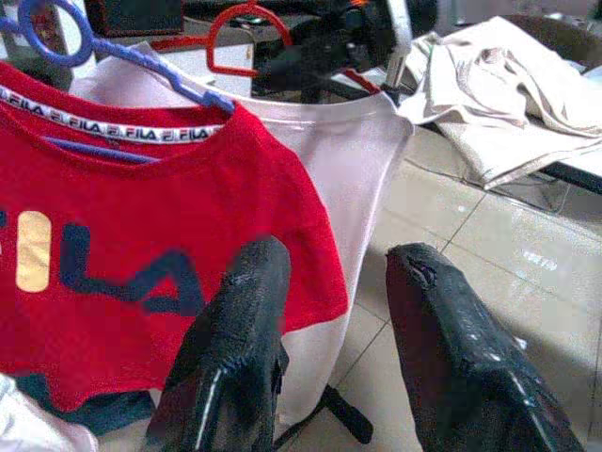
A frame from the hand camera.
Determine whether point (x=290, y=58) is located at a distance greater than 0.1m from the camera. yep
